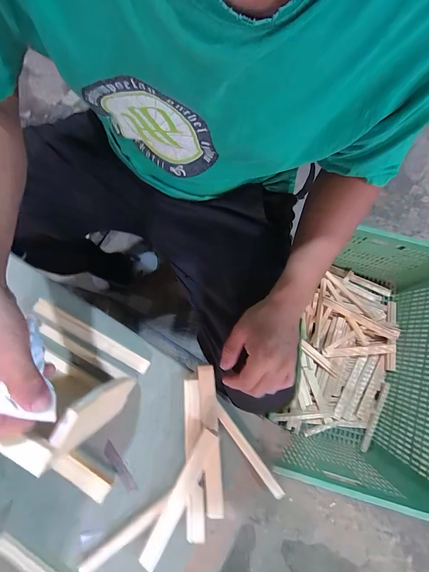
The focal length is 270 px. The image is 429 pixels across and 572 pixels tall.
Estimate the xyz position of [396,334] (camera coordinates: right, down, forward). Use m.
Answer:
(0.554, 0.148, 0.823)

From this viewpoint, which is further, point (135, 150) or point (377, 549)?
point (377, 549)

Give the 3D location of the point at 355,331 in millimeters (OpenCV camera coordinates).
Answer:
(435, 139, 831)

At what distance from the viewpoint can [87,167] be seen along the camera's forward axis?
466 millimetres

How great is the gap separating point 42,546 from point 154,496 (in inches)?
7.21

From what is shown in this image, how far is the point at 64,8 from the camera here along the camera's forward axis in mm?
192

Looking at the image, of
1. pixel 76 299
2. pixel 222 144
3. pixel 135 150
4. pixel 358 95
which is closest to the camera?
pixel 358 95

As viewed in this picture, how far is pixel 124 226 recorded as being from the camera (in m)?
0.488

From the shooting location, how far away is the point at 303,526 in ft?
2.689

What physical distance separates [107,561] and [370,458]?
0.747 metres

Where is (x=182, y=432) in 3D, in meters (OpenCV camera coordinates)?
(-0.052, 0.239, 0.440)

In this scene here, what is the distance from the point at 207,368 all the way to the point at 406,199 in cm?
111.2

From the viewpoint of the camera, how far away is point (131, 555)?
40.7cm

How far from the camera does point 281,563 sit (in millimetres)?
819

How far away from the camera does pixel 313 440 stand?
83.3 centimetres

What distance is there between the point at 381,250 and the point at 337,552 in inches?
36.39

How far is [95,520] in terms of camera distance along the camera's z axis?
42.9 cm

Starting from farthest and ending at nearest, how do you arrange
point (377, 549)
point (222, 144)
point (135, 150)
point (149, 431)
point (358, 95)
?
1. point (377, 549)
2. point (149, 431)
3. point (135, 150)
4. point (222, 144)
5. point (358, 95)

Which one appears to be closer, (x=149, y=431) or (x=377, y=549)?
(x=149, y=431)

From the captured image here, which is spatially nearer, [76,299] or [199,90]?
[199,90]

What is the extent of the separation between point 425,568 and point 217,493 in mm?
897

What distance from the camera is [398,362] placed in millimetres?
817

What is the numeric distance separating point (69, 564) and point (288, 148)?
651 mm
